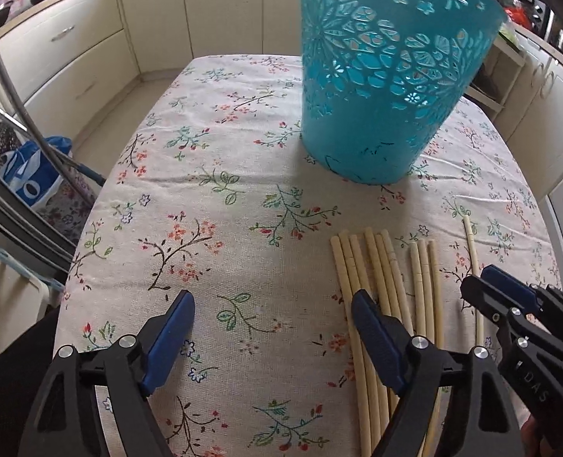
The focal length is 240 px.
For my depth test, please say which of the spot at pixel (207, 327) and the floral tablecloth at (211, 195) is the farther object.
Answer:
floral tablecloth at (211, 195)
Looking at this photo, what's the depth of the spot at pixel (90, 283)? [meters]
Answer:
0.115
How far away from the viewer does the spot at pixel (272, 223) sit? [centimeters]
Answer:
14.9
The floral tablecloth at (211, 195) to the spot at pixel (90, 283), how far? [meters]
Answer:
0.104
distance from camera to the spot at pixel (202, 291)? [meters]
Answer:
0.124
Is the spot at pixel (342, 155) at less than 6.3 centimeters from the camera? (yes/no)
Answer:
No
